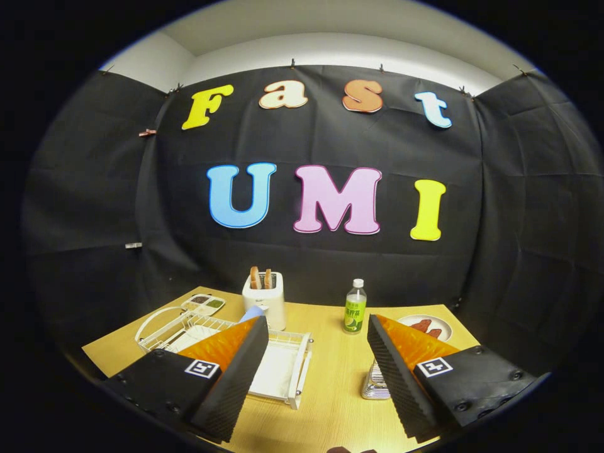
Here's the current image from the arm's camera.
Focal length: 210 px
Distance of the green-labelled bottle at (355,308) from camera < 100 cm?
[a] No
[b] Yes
b
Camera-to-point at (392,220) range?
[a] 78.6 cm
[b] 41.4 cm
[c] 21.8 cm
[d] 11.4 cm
a
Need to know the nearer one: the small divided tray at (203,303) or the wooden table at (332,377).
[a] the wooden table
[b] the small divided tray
a
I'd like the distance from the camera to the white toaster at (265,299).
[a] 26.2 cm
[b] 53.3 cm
b
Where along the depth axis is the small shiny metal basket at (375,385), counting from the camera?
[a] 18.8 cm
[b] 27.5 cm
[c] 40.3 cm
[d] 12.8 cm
b
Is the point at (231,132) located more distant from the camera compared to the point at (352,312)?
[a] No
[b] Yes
b
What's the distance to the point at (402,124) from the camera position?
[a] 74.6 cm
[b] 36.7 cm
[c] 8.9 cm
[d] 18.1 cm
a
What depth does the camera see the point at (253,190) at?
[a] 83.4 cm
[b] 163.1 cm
a
